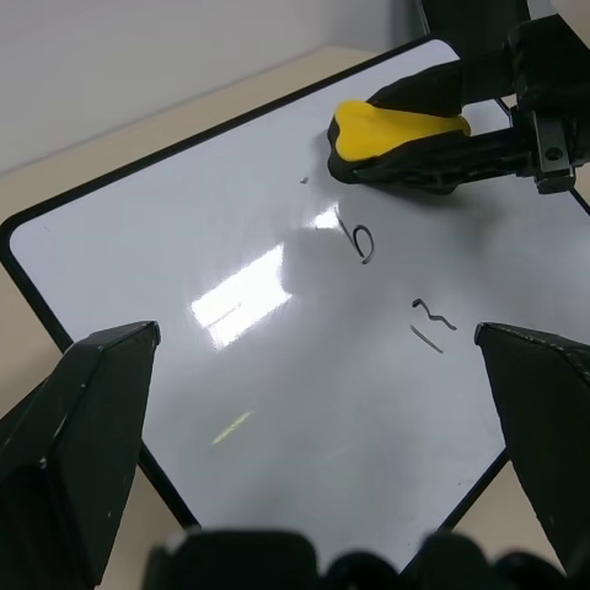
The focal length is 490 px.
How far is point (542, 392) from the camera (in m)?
0.082
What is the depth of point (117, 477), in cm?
7.9
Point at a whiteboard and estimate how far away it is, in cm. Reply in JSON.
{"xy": [322, 411], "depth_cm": 18.9}
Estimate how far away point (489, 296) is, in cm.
23.7
